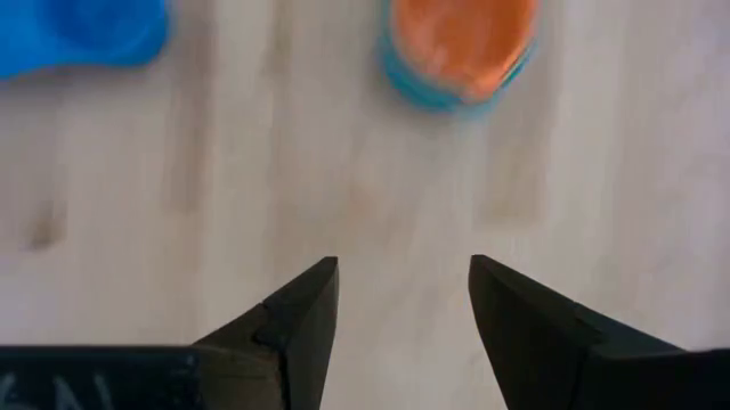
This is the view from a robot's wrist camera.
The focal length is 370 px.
Find the distance between the point at (453, 187) and the camera.
Answer: 25.7 cm
Checking: how far is the point at (470, 228) from my camera right now?
Answer: 25.9 cm
How far away from the viewer does the point at (364, 335) sit?
Answer: 25.9 cm
Report the depth value at the point at (288, 117).
Answer: 24.7 cm
How far does the point at (191, 153) lie from the point of view of this shot?
Answer: 24.4 cm
How much distance separates the camera from the point at (361, 117)?
Answer: 25.0 cm
how far apart the point at (453, 187) and the point at (191, 153)
Answer: 17.9 cm
